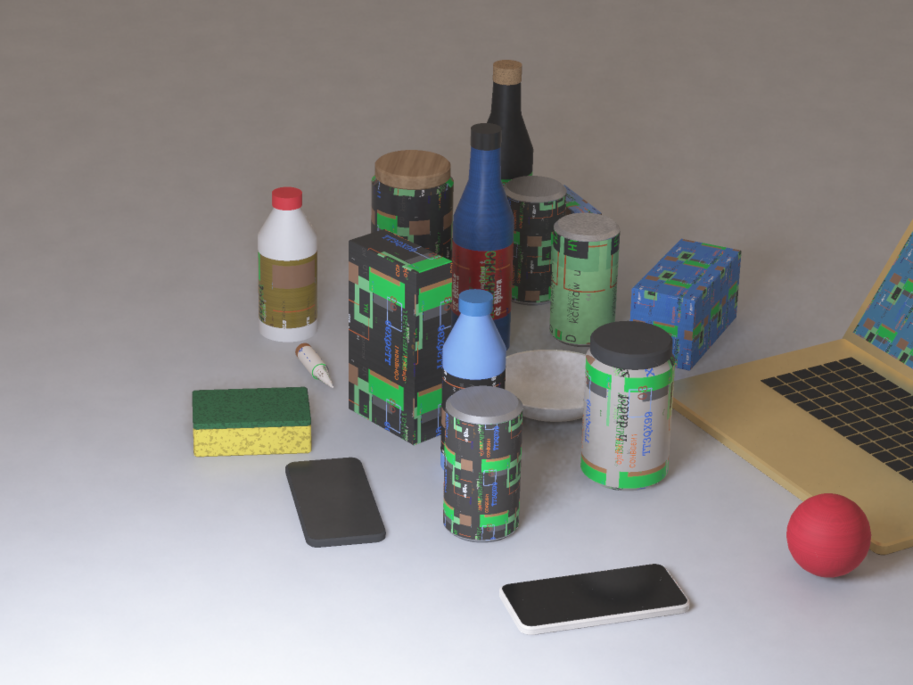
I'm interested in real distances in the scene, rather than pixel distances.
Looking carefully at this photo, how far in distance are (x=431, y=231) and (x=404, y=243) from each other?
28.1cm

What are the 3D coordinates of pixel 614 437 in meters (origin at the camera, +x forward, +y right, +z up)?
(2.155, 0.140, -0.084)

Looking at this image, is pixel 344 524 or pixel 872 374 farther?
pixel 872 374

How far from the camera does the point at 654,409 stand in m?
2.147

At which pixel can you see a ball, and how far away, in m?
(828,535), 2.013 m

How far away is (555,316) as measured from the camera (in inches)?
96.27

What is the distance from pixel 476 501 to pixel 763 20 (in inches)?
59.51

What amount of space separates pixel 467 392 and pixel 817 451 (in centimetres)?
35.9

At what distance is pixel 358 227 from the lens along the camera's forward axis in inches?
106.71

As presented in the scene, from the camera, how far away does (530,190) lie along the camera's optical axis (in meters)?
2.497

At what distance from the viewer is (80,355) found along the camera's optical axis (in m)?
2.407

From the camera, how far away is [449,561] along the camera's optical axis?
81.32 inches

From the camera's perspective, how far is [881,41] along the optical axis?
3334 mm

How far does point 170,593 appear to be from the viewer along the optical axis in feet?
6.594

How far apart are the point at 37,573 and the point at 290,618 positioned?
8.79 inches

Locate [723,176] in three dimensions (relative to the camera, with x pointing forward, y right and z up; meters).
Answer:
(2.873, 0.315, 0.196)

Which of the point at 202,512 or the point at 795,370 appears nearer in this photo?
the point at 202,512

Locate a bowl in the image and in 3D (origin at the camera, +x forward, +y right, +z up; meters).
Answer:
(547,383), at (2.359, 0.089, -0.040)

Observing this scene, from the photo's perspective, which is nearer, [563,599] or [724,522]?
[563,599]
